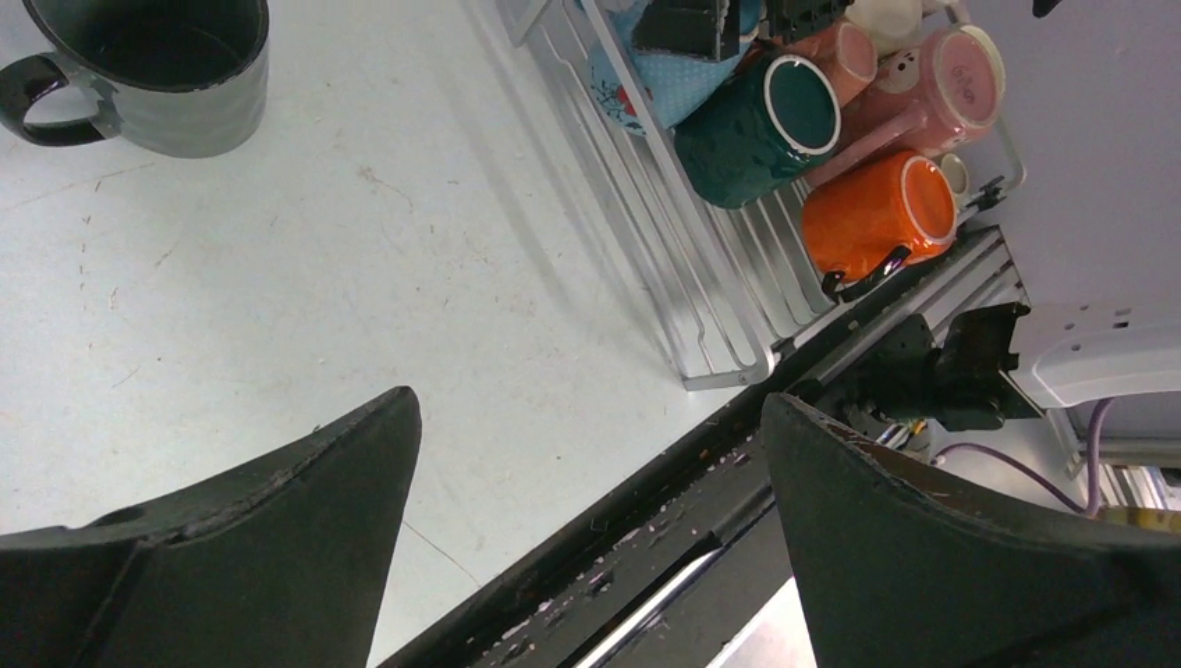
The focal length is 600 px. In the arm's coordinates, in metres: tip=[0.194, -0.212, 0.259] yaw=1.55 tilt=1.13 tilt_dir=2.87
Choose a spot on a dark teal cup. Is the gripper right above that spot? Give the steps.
Dark teal cup: pixel (761, 132)
Spot straight below the gripper: (401, 433)
Error right in the image ≈ 0.189 m
Error up in the image ≈ 0.187 m
Image right, in the arm's axes = (cos(yaw), sin(yaw)) = (cos(1.55), sin(1.55)) = (0.021, 1.000)
Image up, in the arm's axes = (-sin(yaw), cos(yaw)) = (-1.000, 0.021)
Move = error right * image right + error up * image up = 0.189 * (0.021, 1.000) + 0.187 * (-1.000, 0.021) = (-0.183, 0.193) m
New position = tip + move = (0.194, -0.212) + (-0.183, 0.193) = (0.011, -0.019) m
Length of the move = sqrt((-0.183)^2 + 0.193^2) = 0.266 m
Lined up (within 0.02 m)? 0.266 >= 0.02, so no
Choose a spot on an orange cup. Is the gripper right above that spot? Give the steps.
Orange cup: pixel (879, 215)
Spot straight below the gripper: (401, 433)
Error right in the image ≈ 0.312 m
Error up in the image ≈ 0.159 m
Image right, in the arm's axes = (cos(yaw), sin(yaw)) = (cos(1.55), sin(1.55)) = (0.021, 1.000)
Image up, in the arm's axes = (-sin(yaw), cos(yaw)) = (-1.000, 0.021)
Move = error right * image right + error up * image up = 0.312 * (0.021, 1.000) + 0.159 * (-1.000, 0.021) = (-0.152, 0.315) m
New position = tip + move = (0.194, -0.212) + (-0.152, 0.315) = (0.042, 0.103) m
Length of the move = sqrt((-0.152)^2 + 0.315^2) = 0.350 m
Lined up (within 0.02 m)? 0.350 >= 0.02, so no
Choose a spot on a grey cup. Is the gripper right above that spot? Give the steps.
Grey cup: pixel (162, 59)
Spot straight below the gripper: (401, 433)
Error right in the image ≈ -0.143 m
Error up in the image ≈ 0.206 m
Image right, in the arm's axes = (cos(yaw), sin(yaw)) = (cos(1.55), sin(1.55)) = (0.021, 1.000)
Image up, in the arm's axes = (-sin(yaw), cos(yaw)) = (-1.000, 0.021)
Move = error right * image right + error up * image up = -0.143 * (0.021, 1.000) + 0.206 * (-1.000, 0.021) = (-0.209, -0.139) m
New position = tip + move = (0.194, -0.212) + (-0.209, -0.139) = (-0.015, -0.351) m
Length of the move = sqrt((-0.209)^2 + (-0.139)^2) = 0.251 m
Lined up (within 0.02 m)? 0.251 >= 0.02, so no
